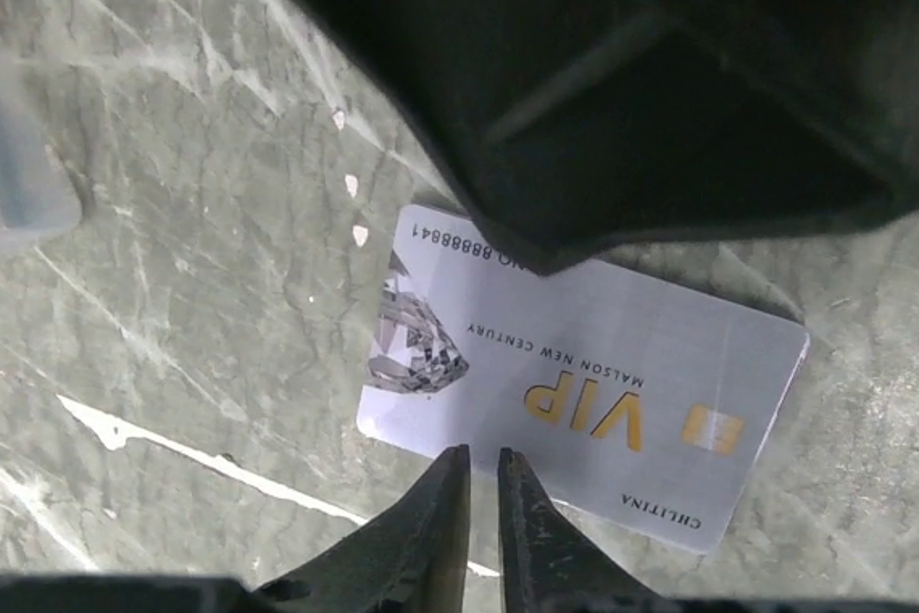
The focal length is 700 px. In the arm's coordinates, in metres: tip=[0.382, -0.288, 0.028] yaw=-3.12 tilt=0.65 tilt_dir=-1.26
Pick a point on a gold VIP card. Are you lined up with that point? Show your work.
Gold VIP card: at (592, 368)
Where the gripper would land if lowered straight down: (498, 442)
Offset right in the picture ≈ 0.021 m
Offset up in the picture ≈ 0.021 m
Picture right, in the arm's axes = (cos(yaw), sin(yaw)) = (cos(-3.12), sin(-3.12)) = (-1.000, -0.022)
Picture up, in the arm's axes = (-sin(yaw), cos(yaw)) = (0.022, -1.000)
Move = offset right × picture right + offset up × picture up = 0.021 × (-1.000, -0.022) + 0.021 × (0.022, -1.000) = (-0.021, -0.021) m
Goal = tip + move = (0.382, -0.288) + (-0.021, -0.021) = (0.361, -0.309) m
Distance to move = √((-0.021)² + (-0.021)²) = 0.030 m
Lined up (within 0.02 m)? 0.030 ≥ 0.02, so no
